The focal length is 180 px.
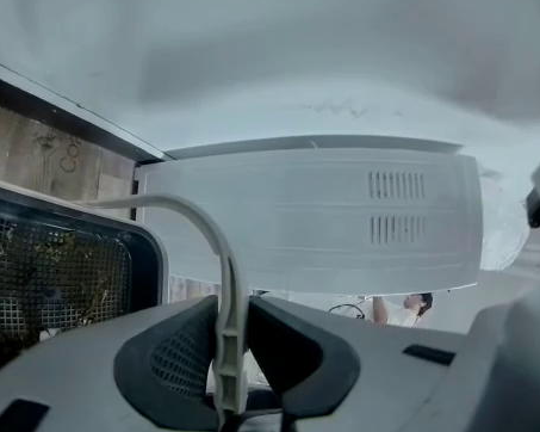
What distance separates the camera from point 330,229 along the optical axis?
0.318 m

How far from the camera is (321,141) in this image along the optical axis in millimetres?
330

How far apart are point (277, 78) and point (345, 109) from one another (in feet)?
0.392

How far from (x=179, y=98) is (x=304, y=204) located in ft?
0.859

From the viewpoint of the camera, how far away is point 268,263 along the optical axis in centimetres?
32.6

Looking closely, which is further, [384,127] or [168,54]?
[384,127]

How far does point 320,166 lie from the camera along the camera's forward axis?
1.062 ft

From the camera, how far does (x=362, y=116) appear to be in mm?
261

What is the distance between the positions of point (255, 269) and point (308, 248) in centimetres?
10.2

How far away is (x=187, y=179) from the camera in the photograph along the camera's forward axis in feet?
1.151

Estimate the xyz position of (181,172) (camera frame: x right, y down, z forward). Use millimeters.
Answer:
(-189, -96, 353)

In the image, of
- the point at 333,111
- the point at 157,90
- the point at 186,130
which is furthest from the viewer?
the point at 186,130

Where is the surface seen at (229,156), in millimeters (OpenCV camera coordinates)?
(-78, -119, 342)

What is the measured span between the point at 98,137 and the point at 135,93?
15.5 cm

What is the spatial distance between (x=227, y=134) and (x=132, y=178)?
27.5cm

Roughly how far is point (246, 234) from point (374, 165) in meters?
0.270

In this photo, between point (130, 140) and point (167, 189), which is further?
point (167, 189)

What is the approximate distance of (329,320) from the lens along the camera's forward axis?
0.265ft

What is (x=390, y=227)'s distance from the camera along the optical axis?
30.6 cm

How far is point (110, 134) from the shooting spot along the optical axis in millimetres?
223

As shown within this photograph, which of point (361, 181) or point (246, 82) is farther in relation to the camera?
point (361, 181)

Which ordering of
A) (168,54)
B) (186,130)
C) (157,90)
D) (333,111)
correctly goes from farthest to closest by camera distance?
(186,130) → (333,111) → (157,90) → (168,54)

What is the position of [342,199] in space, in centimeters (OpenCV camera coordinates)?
(12.9, -2.8, 31.8)
